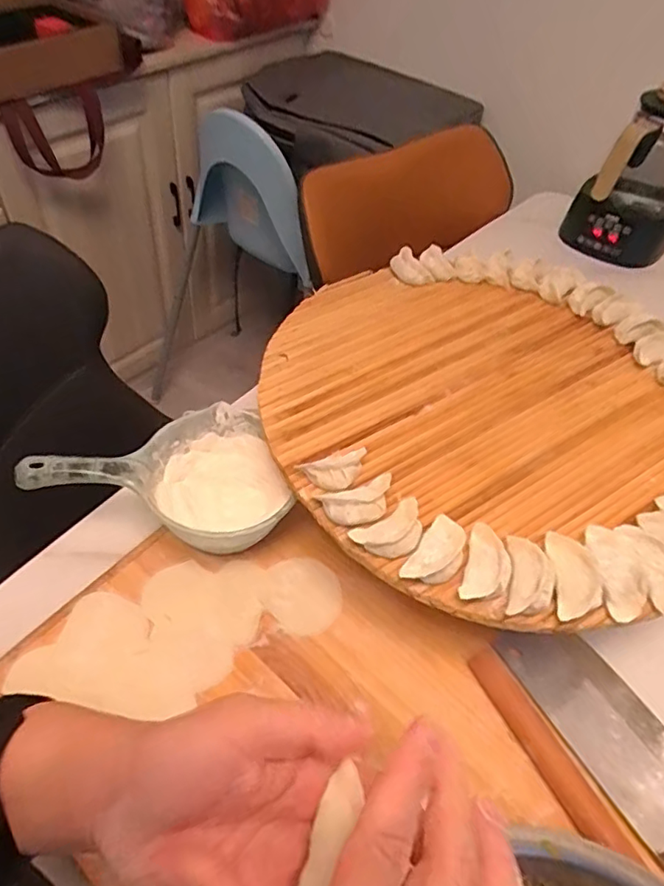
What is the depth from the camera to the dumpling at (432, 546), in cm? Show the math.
Edges: (446, 515), (404, 579)
Physical size parallel to the image plane ~ 6.0 cm
Apparent size = sqrt((446 - 404)**2 + (579 - 515)**2) = 77 px
Focal length ~ 570 px
Distance = focal length * physical size / apparent size = 570 * 6.0 / 77 = 44.4 cm
